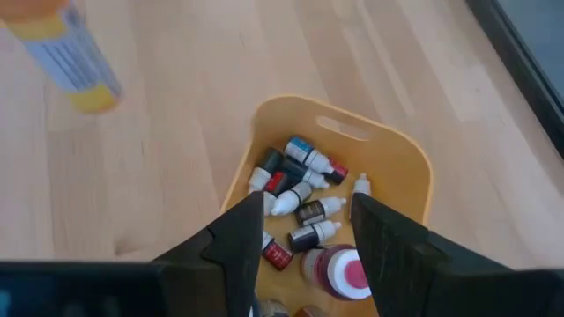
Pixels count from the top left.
Query: Would the yellow-capped bottle located at [44, 21] appear on the left or right if this photo were shown mirrored?
A: left B: right
Result: B
Query: A person facing the same way as the camera: which side of the blue-and-white label located at [298, 149] is the yellow-capped bottle located at [44, 21] on for them, left or right?
A: right B: left
Result: B
Query: Rejecting the object shown higher in the frame, which of the white cap located at [345, 272] or the yellow-capped bottle located at [44, 21] would be chosen?
A: the yellow-capped bottle B: the white cap
Result: B
